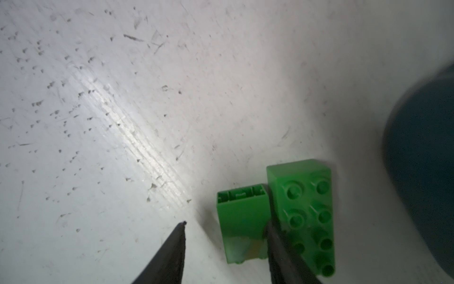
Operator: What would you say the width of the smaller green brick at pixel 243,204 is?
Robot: Around 3.0 cm, I'd say.
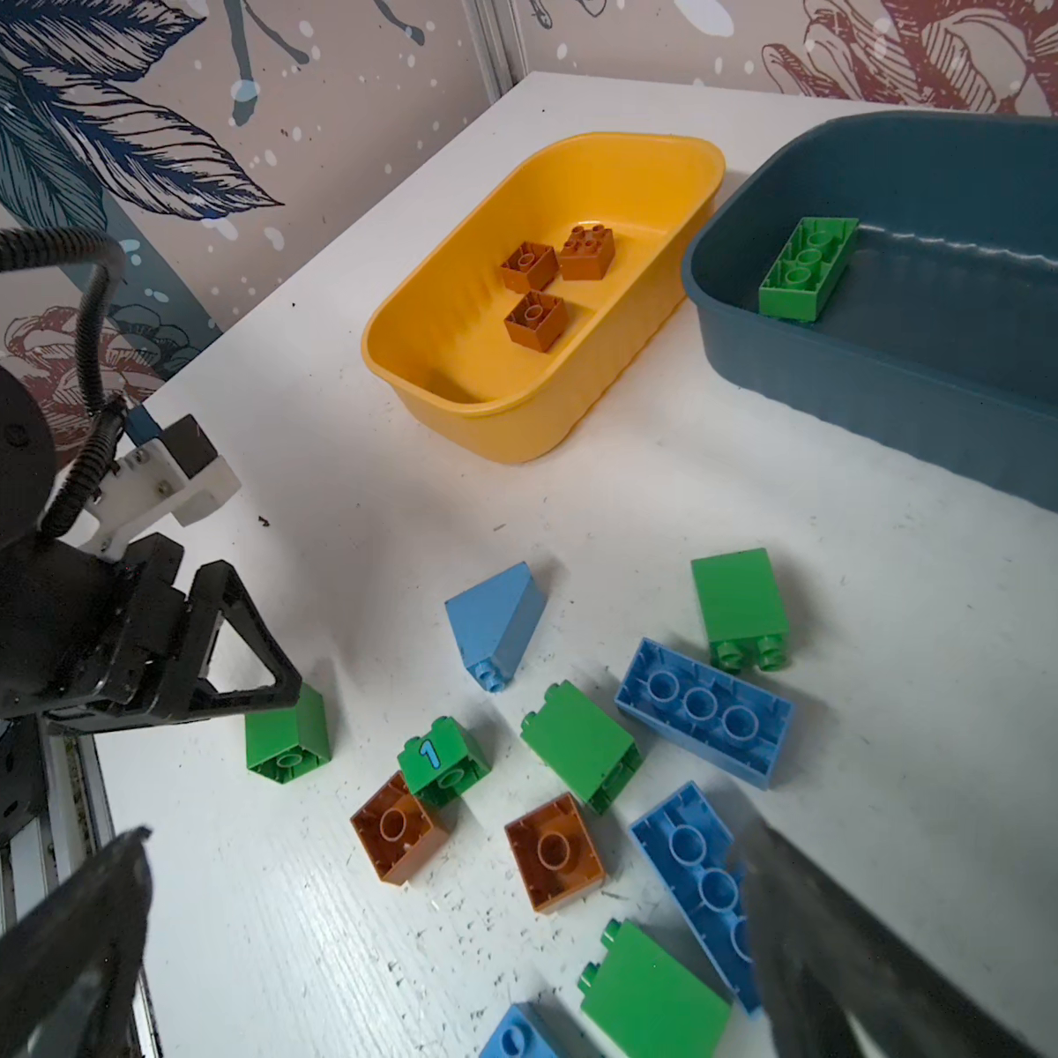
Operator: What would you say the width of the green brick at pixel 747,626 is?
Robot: Around 3.2 cm, I'd say.
